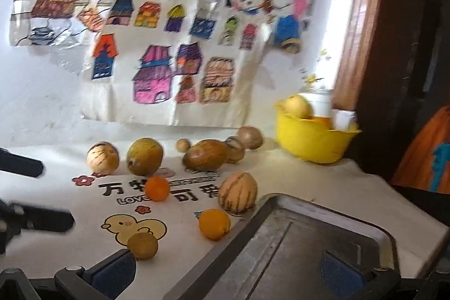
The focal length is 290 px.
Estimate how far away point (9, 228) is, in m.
0.133
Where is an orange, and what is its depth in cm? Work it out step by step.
Position in the image: (214, 224)
Edge pixels: (198, 225), (230, 225)
Apparent size = 230 - 198 = 32 px
True size ≈ 3.5 cm
Distance from the camera = focal length · true size / apparent size = 290 · 3.5 / 32 = 31.7 cm
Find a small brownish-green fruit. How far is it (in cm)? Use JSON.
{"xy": [143, 245], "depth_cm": 25.3}
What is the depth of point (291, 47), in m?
0.640
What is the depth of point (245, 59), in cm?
58.4
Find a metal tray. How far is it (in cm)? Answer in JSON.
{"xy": [300, 263], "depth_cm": 30.0}
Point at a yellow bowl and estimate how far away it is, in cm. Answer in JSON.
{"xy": [312, 145], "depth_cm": 58.2}
